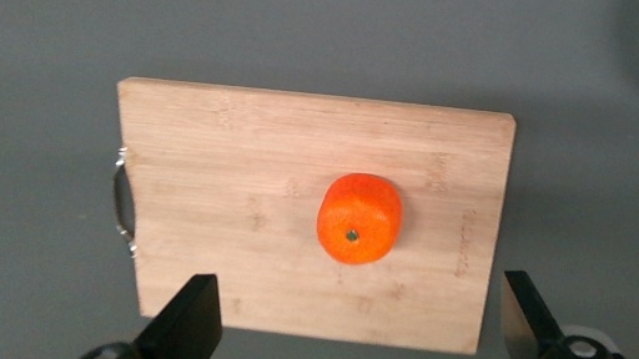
**Question:** How far left/right must the TCP travel to sit in line with the wooden cutting board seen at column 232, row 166?
[A] right: 129 millimetres [B] left: 129 millimetres
**Answer:** [B]

**Question:** How long is a straight line from the fingertips to the orange?
[A] 198 millimetres [B] 356 millimetres
**Answer:** [A]

